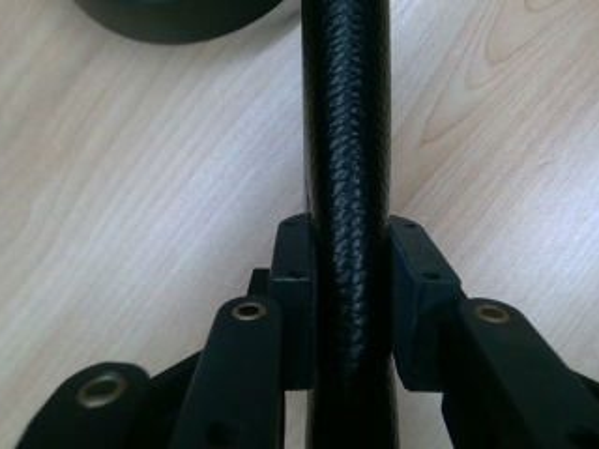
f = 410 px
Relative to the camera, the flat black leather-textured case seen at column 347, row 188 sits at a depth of 4 inches.
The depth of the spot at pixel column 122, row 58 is 8 inches.
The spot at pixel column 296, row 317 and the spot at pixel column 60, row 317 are 6 inches apart.
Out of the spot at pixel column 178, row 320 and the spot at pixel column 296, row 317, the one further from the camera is the spot at pixel column 178, row 320.
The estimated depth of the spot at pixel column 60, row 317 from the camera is 7 inches.
